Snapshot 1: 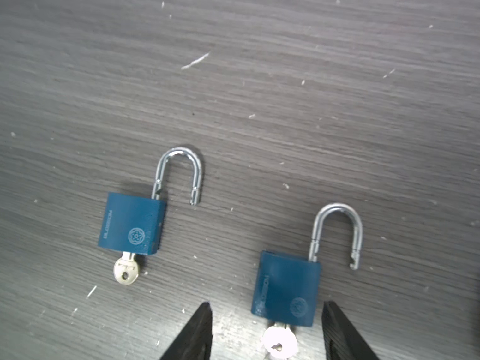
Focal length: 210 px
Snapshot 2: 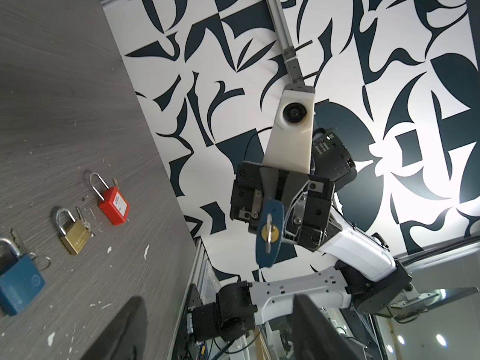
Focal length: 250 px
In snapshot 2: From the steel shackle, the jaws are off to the right as seen in the photo.
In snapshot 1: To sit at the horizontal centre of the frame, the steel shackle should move left.
